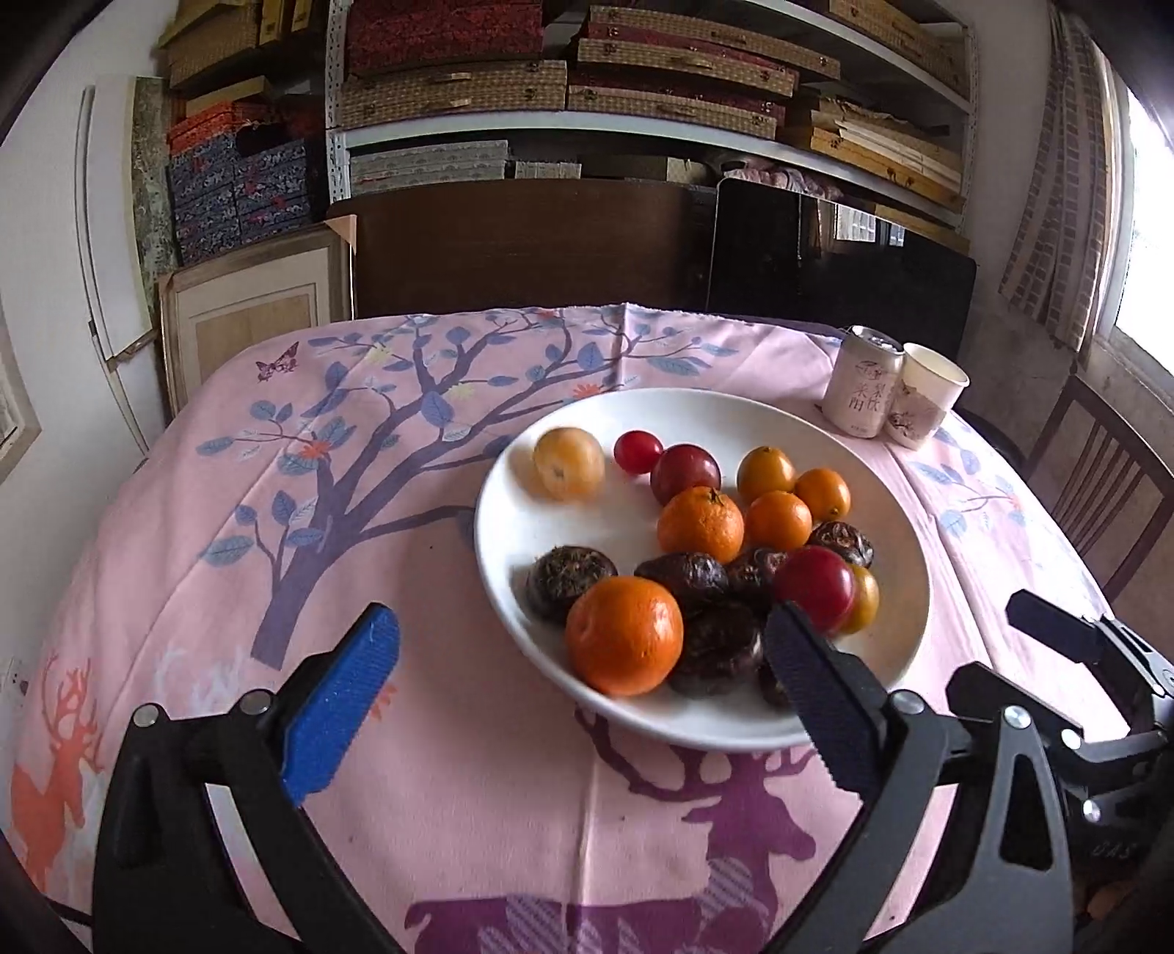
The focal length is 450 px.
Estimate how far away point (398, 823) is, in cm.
13.1
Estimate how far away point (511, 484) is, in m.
0.25
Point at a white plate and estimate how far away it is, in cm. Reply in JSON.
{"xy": [602, 514], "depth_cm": 26.2}
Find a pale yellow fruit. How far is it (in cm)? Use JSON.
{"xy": [569, 464], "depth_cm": 24.8}
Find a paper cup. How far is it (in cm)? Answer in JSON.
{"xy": [926, 396], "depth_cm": 30.8}
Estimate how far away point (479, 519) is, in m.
0.21
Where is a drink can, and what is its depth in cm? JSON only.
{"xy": [861, 382], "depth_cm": 32.6}
